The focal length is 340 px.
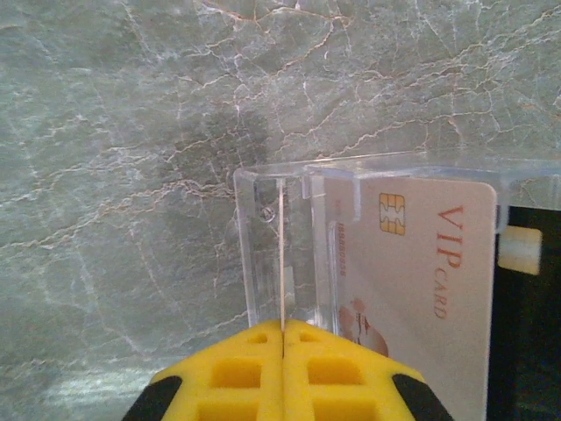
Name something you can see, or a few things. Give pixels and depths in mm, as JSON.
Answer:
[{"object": "pale card", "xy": [412, 263], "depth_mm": 94}, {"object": "black card", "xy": [526, 307], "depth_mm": 83}]

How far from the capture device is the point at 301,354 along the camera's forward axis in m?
0.07

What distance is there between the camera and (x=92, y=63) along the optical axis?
121 millimetres

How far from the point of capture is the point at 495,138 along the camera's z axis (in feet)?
0.50

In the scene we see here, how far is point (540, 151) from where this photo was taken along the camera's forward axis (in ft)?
0.51

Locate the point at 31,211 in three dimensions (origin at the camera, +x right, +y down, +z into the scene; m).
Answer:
(-0.094, 0.002, 0.127)

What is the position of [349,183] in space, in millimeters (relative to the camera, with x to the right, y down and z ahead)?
(22, -8, 114)

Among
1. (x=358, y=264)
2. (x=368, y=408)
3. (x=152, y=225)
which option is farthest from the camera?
(x=152, y=225)

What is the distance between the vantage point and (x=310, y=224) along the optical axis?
0.14 m

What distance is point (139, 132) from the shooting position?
0.13 metres

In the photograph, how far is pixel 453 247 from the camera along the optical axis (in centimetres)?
8.3

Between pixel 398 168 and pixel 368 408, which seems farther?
pixel 398 168

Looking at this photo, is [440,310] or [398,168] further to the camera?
[398,168]

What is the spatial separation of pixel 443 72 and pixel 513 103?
0.04m

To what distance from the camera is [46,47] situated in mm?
117

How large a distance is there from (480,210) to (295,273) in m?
0.09

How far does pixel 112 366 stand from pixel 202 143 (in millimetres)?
101
